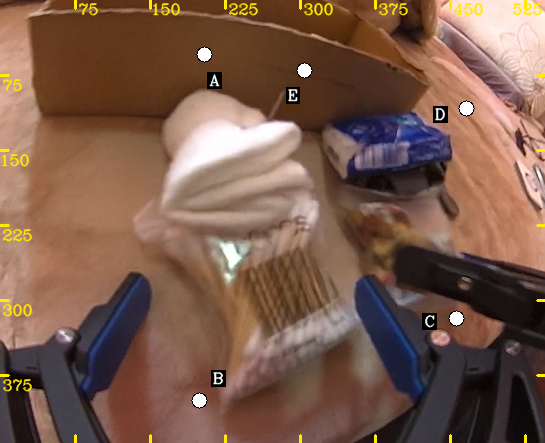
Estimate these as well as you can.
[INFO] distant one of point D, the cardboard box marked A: Point D
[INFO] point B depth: 4 inches
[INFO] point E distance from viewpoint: 6 inches
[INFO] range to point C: 6 inches
